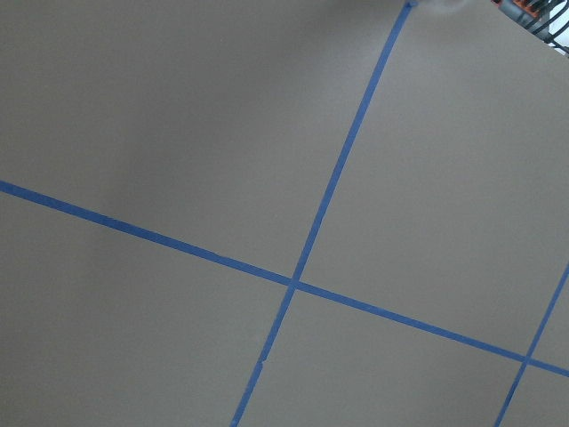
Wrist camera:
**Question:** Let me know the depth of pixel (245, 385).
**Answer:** 0.498 meters

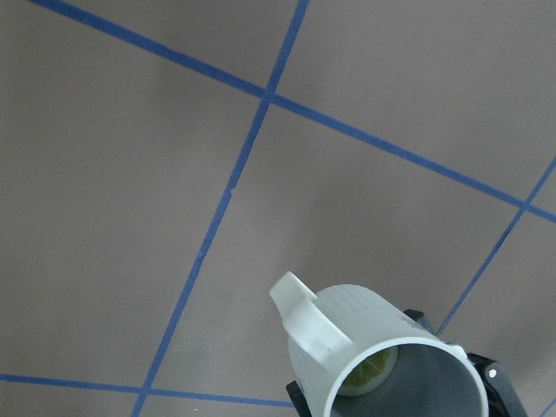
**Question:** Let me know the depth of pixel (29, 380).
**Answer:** 0.462 meters

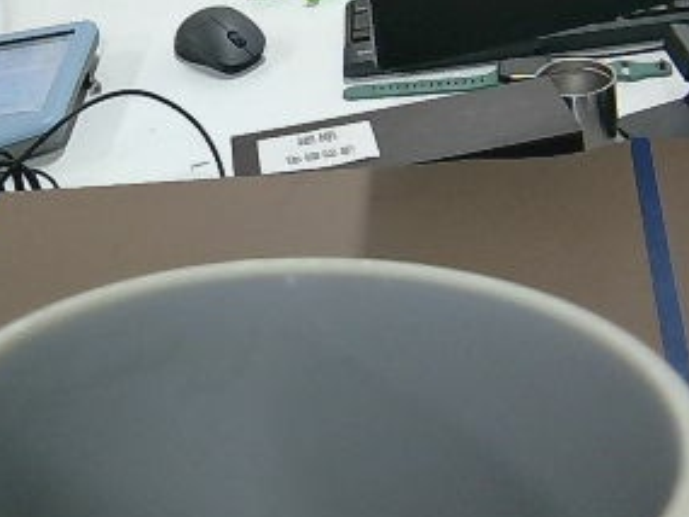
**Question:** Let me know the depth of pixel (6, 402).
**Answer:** 0.133 meters

